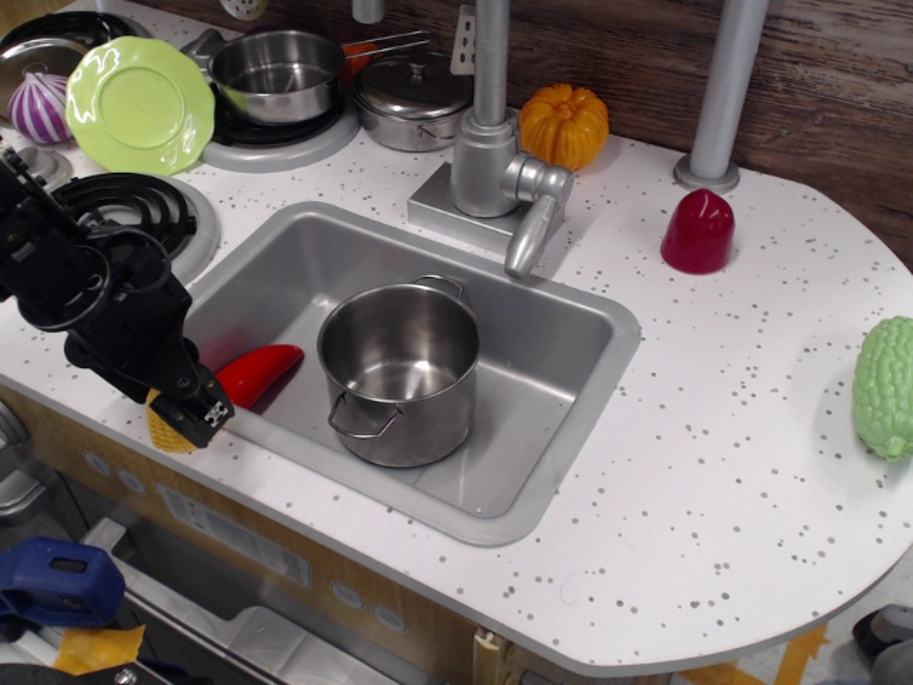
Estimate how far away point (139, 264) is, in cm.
36.4
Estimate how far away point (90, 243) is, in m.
0.364
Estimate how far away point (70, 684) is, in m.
0.257
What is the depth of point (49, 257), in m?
0.329
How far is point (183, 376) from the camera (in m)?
0.373
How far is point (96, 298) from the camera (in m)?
0.345
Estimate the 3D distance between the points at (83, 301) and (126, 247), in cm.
2.9
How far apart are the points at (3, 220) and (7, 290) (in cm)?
2.7
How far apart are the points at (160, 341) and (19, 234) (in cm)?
8.0
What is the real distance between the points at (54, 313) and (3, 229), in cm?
3.8
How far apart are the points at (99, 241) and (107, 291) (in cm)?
2.7
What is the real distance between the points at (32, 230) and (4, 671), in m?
0.155
